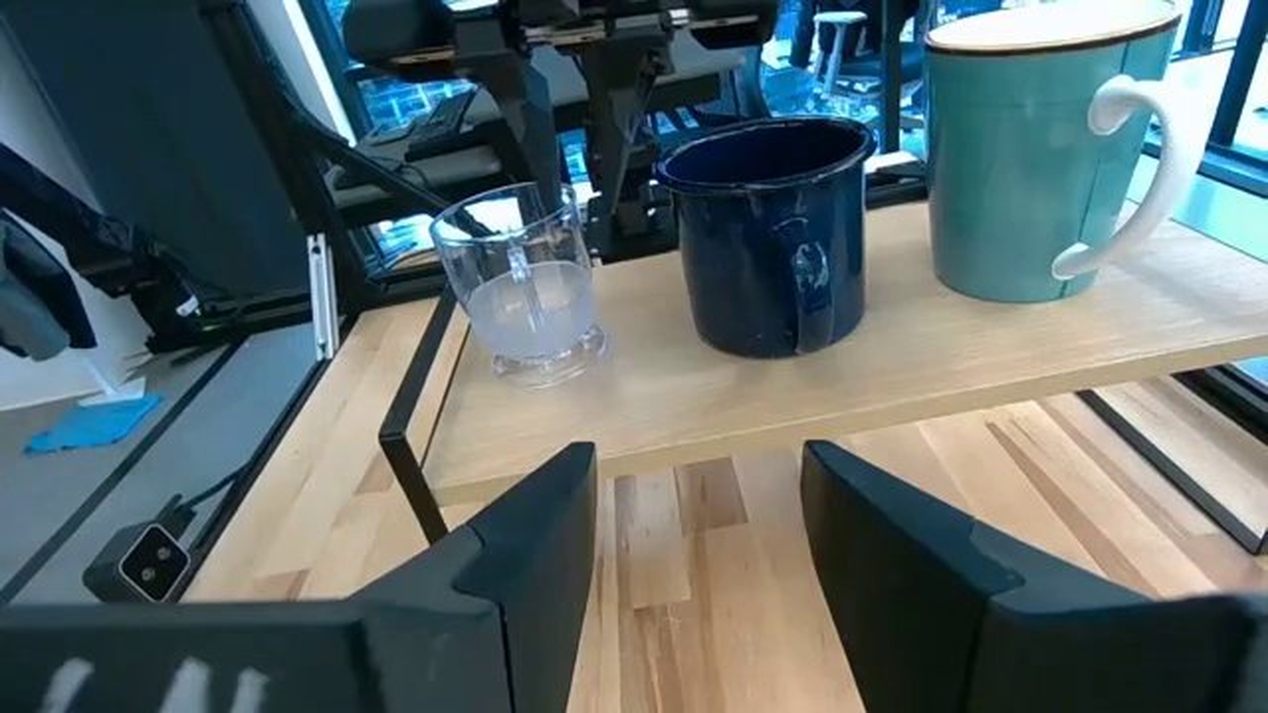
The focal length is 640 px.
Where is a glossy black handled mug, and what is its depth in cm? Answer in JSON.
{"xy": [763, 304], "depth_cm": 28.9}
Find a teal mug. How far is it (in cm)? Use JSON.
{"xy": [1045, 70], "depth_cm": 24.7}
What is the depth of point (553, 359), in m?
0.329
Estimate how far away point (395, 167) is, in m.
1.108
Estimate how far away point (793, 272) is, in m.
0.261
